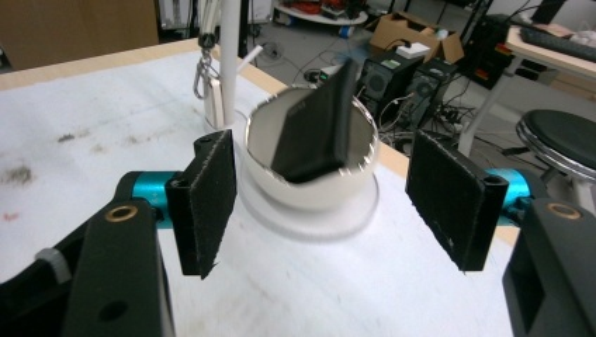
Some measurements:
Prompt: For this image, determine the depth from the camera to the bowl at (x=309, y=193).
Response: Around 27.5 cm

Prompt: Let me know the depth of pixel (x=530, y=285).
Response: Around 6.8 cm

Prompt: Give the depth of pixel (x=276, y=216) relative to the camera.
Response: Around 31.1 cm

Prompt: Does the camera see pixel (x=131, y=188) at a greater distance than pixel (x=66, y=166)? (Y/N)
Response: N

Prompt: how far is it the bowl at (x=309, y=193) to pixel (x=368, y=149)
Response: Around 6.8 cm

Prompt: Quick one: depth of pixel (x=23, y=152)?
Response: Around 33.2 cm

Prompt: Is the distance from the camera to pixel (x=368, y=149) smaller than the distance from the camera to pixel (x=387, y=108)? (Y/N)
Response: Y

